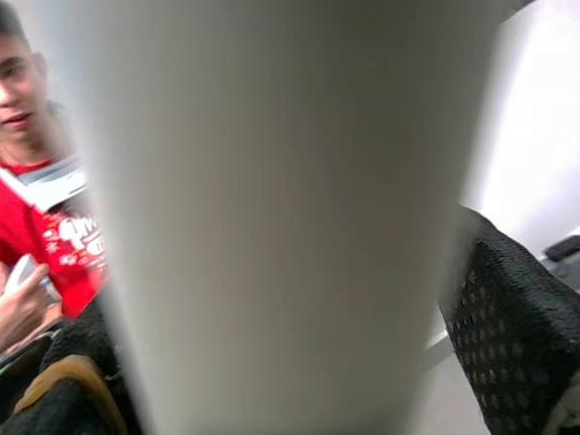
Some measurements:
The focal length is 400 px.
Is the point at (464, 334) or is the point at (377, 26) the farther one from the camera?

point at (464, 334)

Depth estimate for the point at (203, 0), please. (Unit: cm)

3.9

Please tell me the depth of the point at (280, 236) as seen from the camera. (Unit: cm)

4.8

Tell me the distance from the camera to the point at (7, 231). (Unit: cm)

80.9

